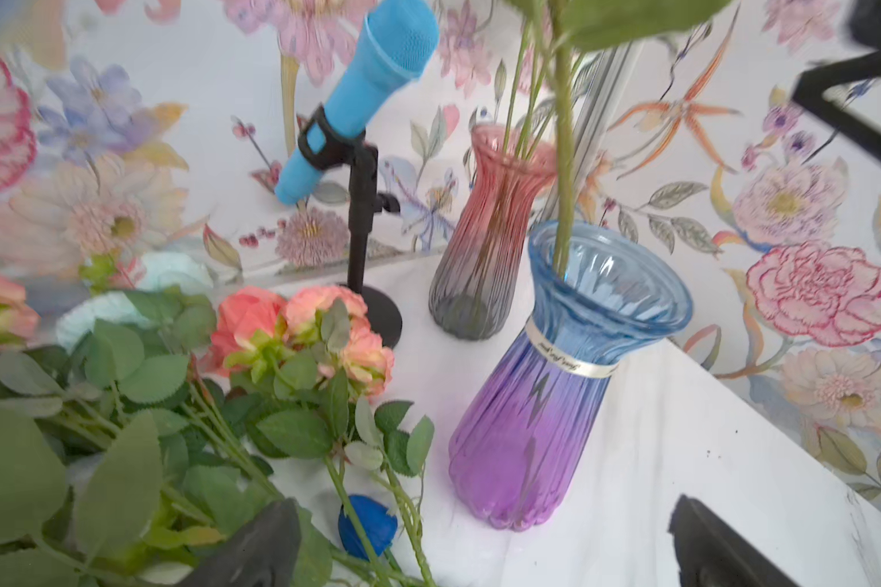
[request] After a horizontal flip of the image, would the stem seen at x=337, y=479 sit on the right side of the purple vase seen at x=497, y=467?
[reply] Yes.
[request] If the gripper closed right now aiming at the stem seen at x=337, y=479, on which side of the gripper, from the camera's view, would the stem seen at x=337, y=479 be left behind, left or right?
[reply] Left.
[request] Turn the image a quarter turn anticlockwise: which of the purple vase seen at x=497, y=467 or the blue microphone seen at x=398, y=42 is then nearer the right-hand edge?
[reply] The purple vase.
